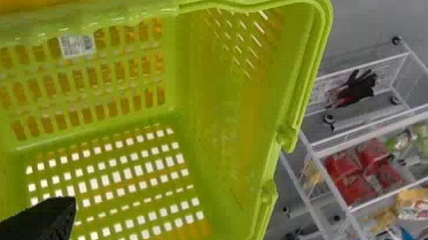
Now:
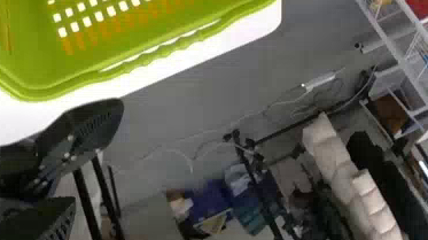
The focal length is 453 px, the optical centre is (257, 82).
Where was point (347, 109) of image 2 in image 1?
out of view
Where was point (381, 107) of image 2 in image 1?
out of view
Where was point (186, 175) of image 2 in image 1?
out of view
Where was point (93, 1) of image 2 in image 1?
[82, 237]
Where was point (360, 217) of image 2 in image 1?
out of view
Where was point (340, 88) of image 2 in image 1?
out of view
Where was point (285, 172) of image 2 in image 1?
out of view
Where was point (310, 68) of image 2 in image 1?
hidden
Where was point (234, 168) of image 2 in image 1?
out of view
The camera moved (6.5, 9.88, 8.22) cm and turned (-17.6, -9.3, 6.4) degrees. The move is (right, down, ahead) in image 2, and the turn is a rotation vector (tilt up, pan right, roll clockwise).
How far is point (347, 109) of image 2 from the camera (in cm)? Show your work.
Same point in image 1: out of view, so can't triangulate
Depth by eye ~ 401.8 cm
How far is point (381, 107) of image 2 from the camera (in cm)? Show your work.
Same point in image 1: out of view, so can't triangulate
Depth by eye ~ 385.5 cm
